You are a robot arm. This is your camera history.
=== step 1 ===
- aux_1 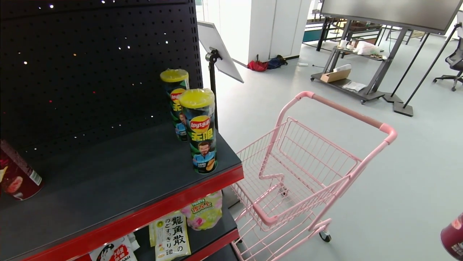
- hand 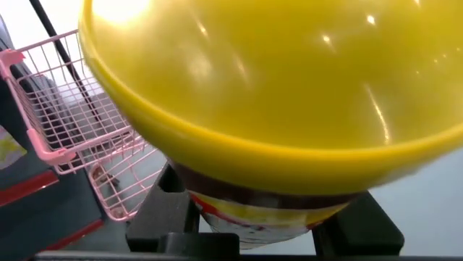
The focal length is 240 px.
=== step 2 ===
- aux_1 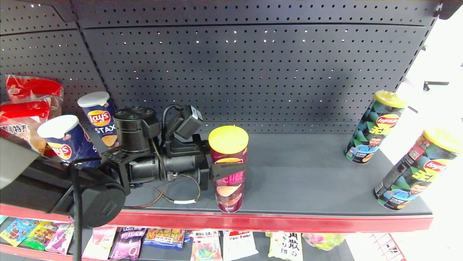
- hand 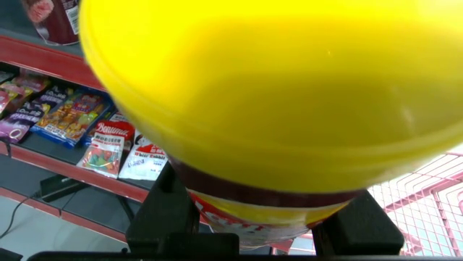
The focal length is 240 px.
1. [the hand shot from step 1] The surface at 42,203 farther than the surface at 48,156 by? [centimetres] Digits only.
48.9
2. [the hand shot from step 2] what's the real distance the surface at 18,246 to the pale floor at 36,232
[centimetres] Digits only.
7.5
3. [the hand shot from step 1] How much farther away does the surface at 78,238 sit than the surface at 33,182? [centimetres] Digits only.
32.0
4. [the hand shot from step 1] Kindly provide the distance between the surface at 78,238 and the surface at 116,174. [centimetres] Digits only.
29.0
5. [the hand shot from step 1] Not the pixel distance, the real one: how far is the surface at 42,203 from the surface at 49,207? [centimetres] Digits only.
3.4
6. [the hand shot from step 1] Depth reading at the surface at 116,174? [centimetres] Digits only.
112.2
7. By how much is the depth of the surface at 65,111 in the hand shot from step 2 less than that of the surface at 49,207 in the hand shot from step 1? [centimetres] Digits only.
14.8
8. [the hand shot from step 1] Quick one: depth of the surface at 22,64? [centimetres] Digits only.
60.3
